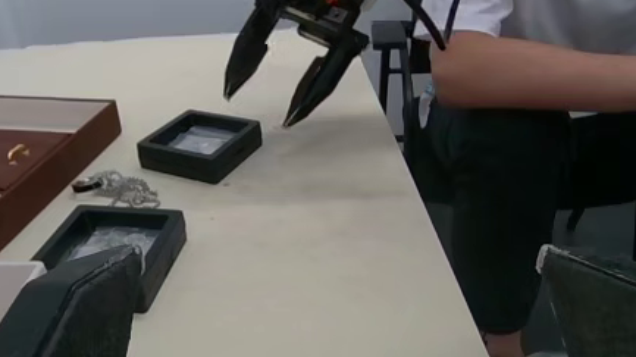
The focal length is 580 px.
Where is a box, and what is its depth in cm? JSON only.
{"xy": [200, 146], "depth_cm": 44.0}
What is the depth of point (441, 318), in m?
0.285
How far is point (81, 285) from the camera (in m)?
0.077
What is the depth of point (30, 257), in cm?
34.3
